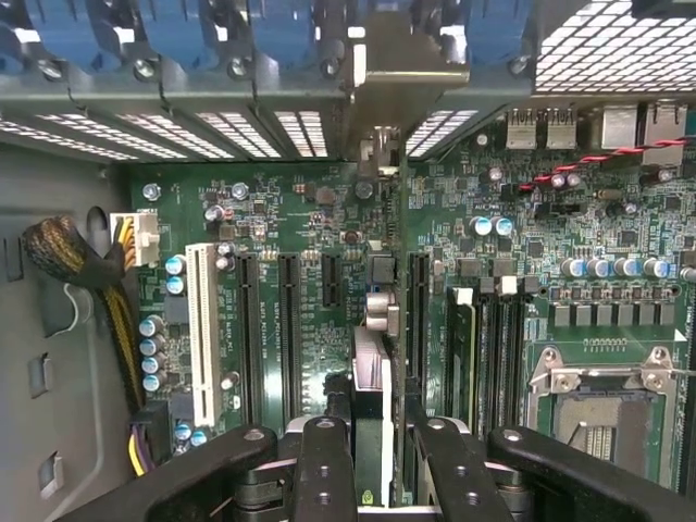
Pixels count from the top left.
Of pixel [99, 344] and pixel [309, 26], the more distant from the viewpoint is pixel [99, 344].
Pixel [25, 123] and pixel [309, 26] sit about 9 cm from each other.
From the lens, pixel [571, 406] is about 21 cm away.
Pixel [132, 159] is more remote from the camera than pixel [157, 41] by 10 cm.
